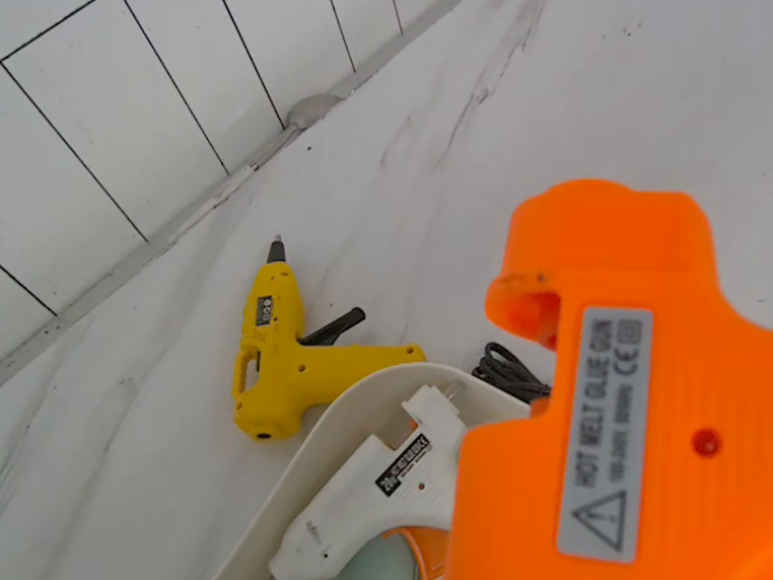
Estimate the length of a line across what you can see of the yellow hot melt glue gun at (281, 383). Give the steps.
Physical size ≈ 7.5 cm
Opposite edges: (244, 432), (331, 321)
Size in pixels = √((331 − 244)² + (432 − 321)²) = 141 px
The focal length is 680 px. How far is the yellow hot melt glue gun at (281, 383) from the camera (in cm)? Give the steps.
Distance from the camera = focal length × physical size ÷ size in pixels = 680 × 7.5 ÷ 141 = 36.2 cm
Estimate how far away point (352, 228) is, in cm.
45.8
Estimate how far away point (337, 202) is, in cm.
47.1
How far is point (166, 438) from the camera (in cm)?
39.7
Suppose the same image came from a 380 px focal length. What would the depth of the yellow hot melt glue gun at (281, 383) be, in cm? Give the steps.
Distance from the camera = focal length × physical size ÷ size in pixels = 380 × 7.5 ÷ 141 = 20.2 cm
